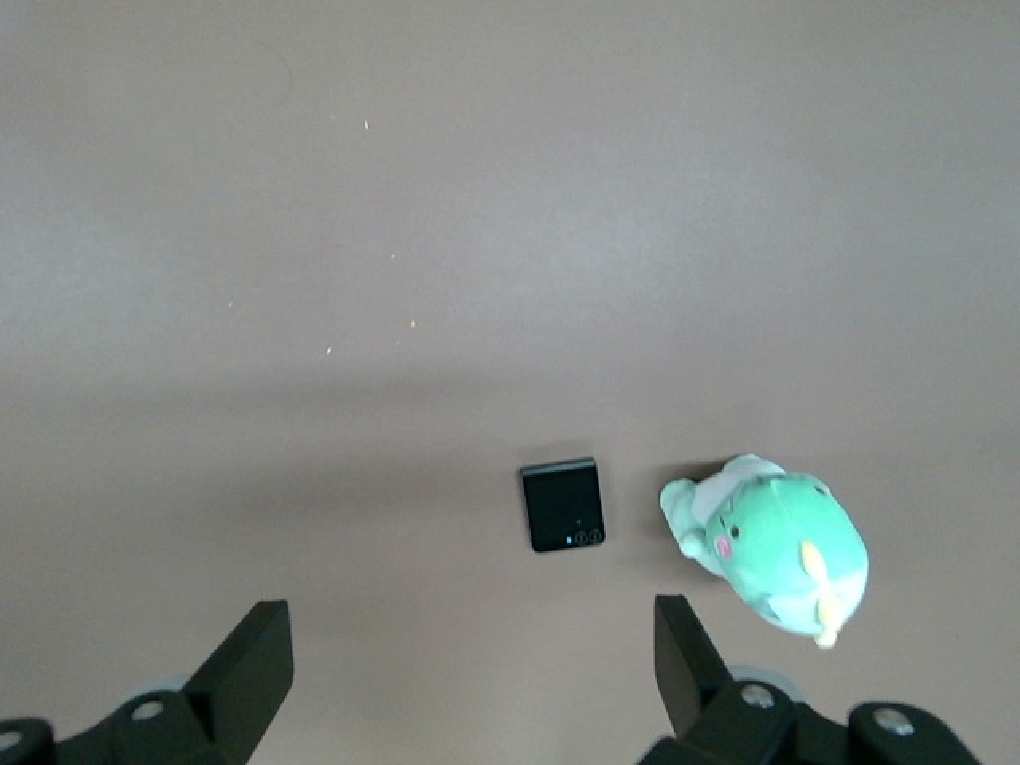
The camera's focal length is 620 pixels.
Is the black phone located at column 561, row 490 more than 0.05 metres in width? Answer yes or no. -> yes
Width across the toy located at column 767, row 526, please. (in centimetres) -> 9.6
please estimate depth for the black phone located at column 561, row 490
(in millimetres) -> 578
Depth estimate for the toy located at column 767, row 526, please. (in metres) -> 0.418
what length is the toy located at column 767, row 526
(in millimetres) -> 152
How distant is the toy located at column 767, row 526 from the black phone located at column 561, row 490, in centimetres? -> 20.5
